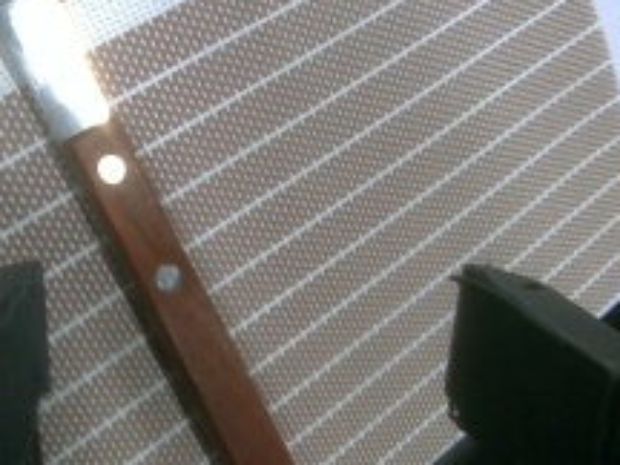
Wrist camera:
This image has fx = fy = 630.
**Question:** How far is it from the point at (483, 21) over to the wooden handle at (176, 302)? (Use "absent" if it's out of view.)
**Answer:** Roughly 0.122 m

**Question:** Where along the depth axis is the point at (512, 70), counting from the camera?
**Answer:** Roughly 0.201 m

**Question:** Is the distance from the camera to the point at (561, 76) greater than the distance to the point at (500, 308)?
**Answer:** Yes

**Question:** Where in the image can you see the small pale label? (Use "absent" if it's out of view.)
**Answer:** absent

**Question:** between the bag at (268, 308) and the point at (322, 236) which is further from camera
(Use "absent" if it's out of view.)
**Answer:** absent

